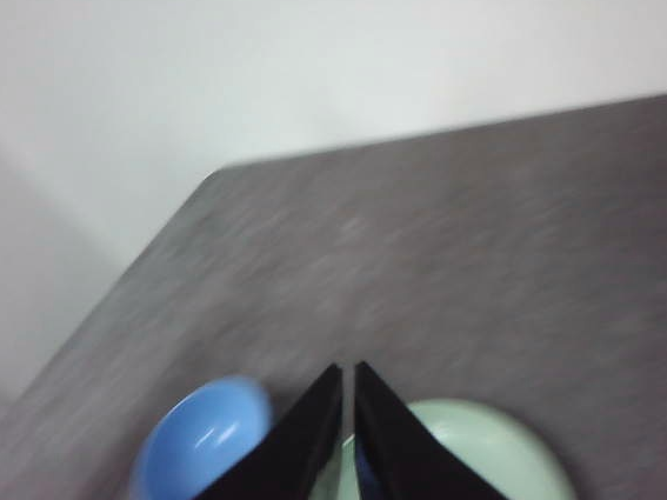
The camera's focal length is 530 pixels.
Judging by depth only, is the green plate at (489, 460) nearer to the viewer than the blue bowl at (201, 445)? Write 1 for yes and 0 for no.
Answer: 1
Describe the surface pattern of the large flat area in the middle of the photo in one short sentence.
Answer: It is dark grey with faint, blurry lighter mottling.
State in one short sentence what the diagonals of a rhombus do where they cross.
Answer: They bisect each other at right angles.
Answer this for the image: the desk at (213, 184) closer to the camera than the surface at (580, 120)? Write 1 for yes and 0 for no.
Answer: 0
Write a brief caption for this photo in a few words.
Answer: Gripper above dishes on grey surface
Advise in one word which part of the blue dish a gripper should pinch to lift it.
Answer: Rim
